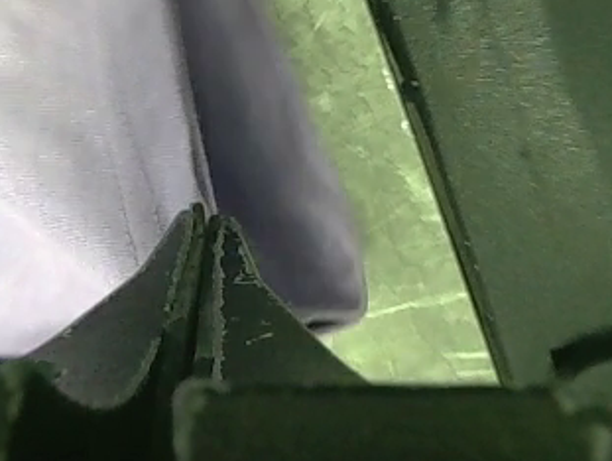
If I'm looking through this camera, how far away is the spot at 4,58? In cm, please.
Depth: 17.4 centimeters.

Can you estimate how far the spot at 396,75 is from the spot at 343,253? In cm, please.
4.4 centimeters or so.

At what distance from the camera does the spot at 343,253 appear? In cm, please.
18.9 centimeters from the camera.

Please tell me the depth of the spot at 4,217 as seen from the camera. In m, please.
Its depth is about 0.191 meters.

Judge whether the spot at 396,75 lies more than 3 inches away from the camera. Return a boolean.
True

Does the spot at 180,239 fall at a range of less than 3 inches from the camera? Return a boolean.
False

